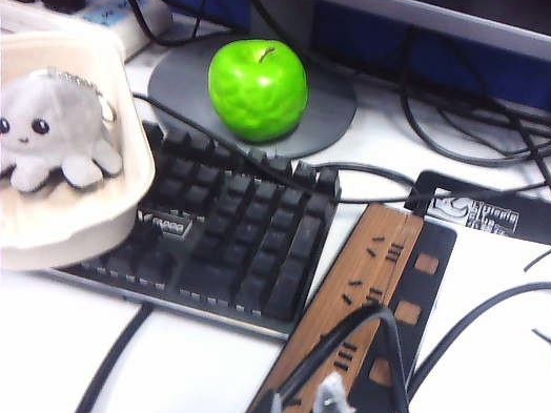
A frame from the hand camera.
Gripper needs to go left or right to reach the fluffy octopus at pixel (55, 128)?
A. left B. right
A. left
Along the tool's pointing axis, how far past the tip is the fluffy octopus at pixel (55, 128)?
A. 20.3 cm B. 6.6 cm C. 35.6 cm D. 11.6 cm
A. 20.3 cm
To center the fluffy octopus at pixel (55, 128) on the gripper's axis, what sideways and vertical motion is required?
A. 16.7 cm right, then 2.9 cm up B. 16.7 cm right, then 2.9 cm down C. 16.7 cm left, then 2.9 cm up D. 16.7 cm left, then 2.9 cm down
D. 16.7 cm left, then 2.9 cm down
